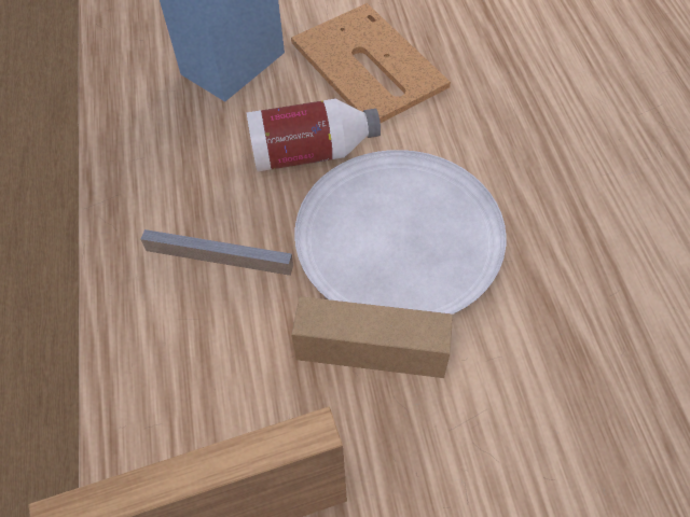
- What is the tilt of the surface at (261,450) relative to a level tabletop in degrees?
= 0
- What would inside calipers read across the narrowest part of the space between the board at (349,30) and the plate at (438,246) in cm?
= 4.8
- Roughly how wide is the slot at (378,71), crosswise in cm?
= 1.9
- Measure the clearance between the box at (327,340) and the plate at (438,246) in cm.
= 0.3
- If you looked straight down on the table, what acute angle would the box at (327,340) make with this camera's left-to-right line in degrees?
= 8
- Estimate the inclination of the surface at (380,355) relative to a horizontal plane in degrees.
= 90
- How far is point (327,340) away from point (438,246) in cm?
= 17.2
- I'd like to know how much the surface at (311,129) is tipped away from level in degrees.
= 36
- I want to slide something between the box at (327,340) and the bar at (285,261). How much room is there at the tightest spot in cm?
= 5.5
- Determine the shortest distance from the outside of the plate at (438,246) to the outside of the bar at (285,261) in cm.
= 0.6
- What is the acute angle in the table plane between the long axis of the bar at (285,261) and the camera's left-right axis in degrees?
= 12
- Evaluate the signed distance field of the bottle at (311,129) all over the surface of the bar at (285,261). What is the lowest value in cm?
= 9.4
